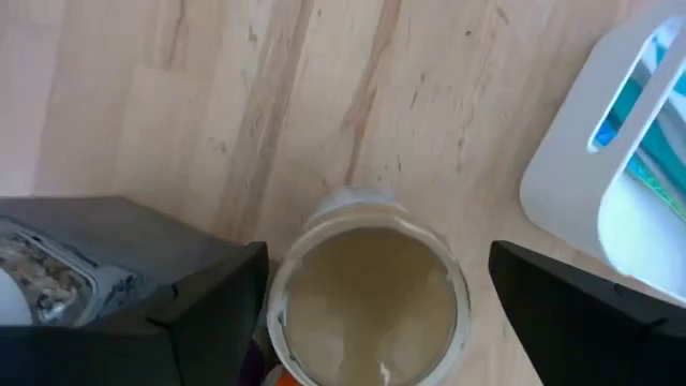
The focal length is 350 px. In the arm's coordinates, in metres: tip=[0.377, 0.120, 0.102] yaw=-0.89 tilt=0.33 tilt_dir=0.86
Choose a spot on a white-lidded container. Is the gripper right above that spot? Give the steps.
White-lidded container: at (358, 213)
Going straight down, the gripper lands at: (377, 254)
Error right in the picture ~ -0.006 m
Error up in the picture ~ 0.014 m
Picture right, in the arm's axes = (cos(yaw), sin(yaw)) = (cos(-0.89), sin(-0.89)) = (0.629, -0.777)
Picture up, in the arm's axes = (-sin(yaw), cos(yaw)) = (0.777, 0.629)
Move = error right * picture right + error up * picture up = -0.006 * (0.629, -0.777) + 0.014 * (0.777, 0.629) = (0.007, 0.013) m
Target = tip + move = (0.377, 0.120) + (0.007, 0.013) = (0.384, 0.133) m
Length of the move = sqrt(0.007**2 + 0.013**2) = 0.015 m
Lined up (within 0.02 m)? 0.015 < 0.02, so yes
